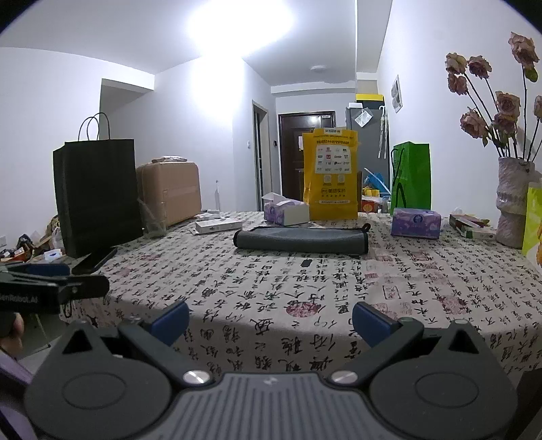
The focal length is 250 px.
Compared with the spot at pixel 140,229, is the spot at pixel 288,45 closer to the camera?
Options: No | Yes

No

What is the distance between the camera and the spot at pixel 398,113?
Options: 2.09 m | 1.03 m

2.09 m

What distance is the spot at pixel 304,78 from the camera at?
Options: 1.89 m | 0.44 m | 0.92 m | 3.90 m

3.90 m

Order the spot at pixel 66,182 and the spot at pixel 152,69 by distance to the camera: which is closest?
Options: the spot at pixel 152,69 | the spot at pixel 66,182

the spot at pixel 66,182

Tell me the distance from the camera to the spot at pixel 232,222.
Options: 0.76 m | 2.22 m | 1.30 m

0.76 m

